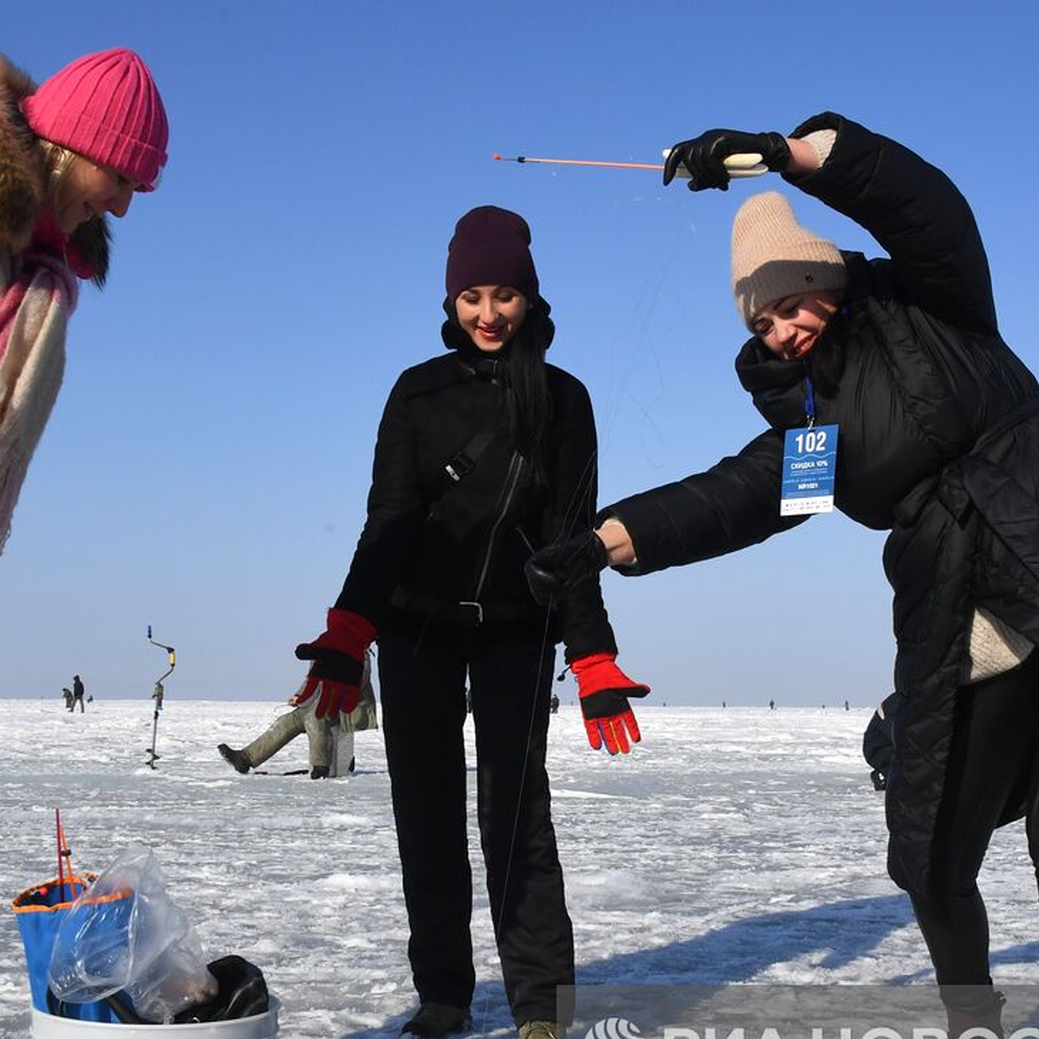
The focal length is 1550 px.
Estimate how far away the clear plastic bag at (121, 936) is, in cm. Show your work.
Edge pixels: (145, 849), (146, 1022)
Actual span ≈ 25.8 cm
Span in pixels = sqrt((146 - 145)^2 + (1022 - 849)^2) = 173 px
Distance from the camera = focal length * actual span / span in pixels = 1550 * 25.8 / 173 = 231.2 cm
